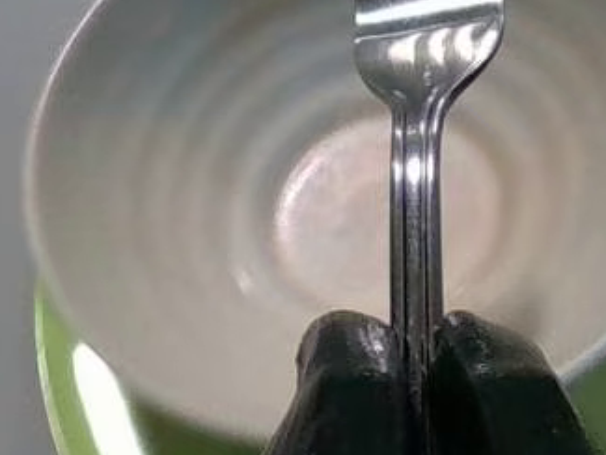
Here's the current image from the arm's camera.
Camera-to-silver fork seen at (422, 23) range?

12.9 cm

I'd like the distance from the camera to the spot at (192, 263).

19.4 cm

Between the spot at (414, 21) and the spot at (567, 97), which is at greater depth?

the spot at (567, 97)

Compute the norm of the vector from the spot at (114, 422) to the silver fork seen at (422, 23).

13.2 cm

